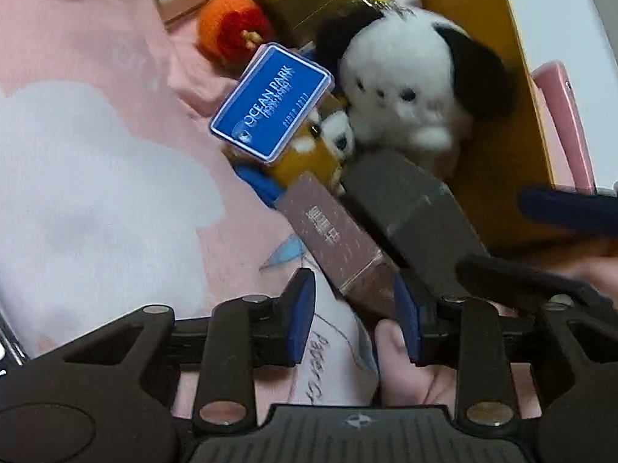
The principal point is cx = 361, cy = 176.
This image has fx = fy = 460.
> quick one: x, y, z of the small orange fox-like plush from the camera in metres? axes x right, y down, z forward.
(-0.021, -0.007, 0.225)
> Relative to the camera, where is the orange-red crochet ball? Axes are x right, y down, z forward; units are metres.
(-0.072, -0.080, 0.241)
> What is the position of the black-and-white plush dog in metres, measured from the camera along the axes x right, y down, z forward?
(0.026, -0.044, 0.222)
